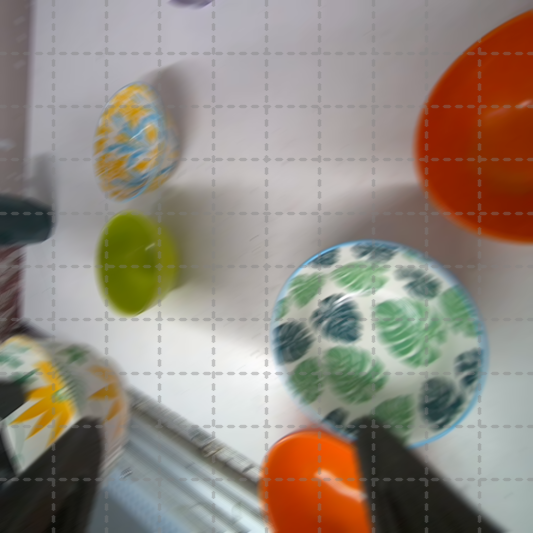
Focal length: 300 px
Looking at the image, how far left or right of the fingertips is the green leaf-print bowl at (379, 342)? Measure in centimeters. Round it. 11 cm to the right, roughly.
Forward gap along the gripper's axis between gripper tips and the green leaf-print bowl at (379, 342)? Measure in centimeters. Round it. Roughly 11 cm.
